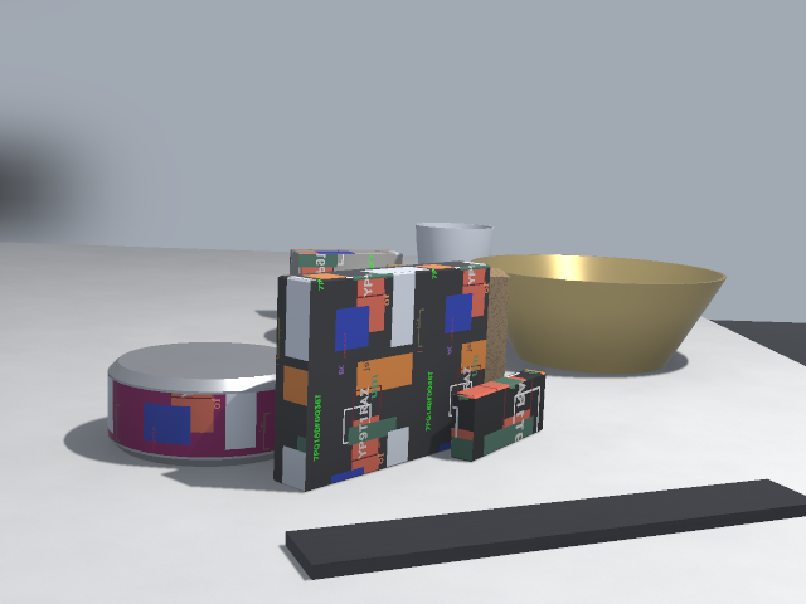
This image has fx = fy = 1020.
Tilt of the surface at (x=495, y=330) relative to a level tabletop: 90 degrees
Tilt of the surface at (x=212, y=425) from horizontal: 90 degrees
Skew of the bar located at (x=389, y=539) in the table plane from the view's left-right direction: 22 degrees
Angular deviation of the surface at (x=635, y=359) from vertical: 30 degrees
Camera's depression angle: 8 degrees
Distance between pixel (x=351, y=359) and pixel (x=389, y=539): 3 inches
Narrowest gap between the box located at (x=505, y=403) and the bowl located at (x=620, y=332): 4 inches
